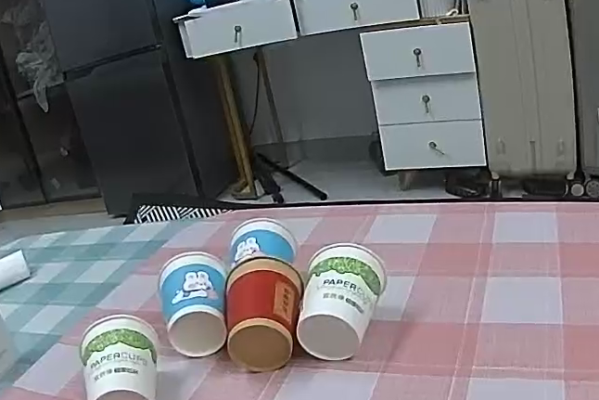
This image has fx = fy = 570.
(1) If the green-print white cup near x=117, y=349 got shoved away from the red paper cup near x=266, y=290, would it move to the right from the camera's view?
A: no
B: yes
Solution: A
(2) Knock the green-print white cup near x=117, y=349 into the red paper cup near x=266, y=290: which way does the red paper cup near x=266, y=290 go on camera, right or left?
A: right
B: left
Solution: A
